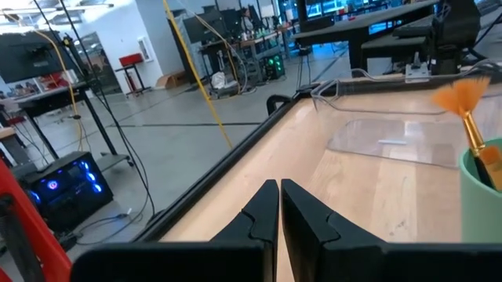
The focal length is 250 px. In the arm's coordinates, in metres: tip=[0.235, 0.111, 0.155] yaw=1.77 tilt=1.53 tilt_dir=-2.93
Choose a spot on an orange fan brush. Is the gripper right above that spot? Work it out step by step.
Orange fan brush: pixel (463, 99)
Going straight down, the gripper lands: below the picture
Error right in the picture ≈ 0.134 m
Error up in the picture ≈ 0.076 m
Picture right, in the arm's axes = (cos(yaw), sin(yaw)) = (cos(1.77), sin(1.77)) = (-0.198, 0.980)
Picture up, in the arm's axes = (-sin(yaw), cos(yaw)) = (-0.980, -0.198)
Move = error right * picture right + error up * picture up = 0.134 * (-0.198, 0.980) + 0.076 * (-0.980, -0.198) = (-0.101, 0.116) m
New position = tip + move = (0.235, 0.111) + (-0.101, 0.116) = (0.134, 0.227) m
Distance to move = sqrt((-0.101)^2 + 0.116^2) = 0.154 m
Lined up (within 0.02 m)? 0.154 >= 0.02, so no
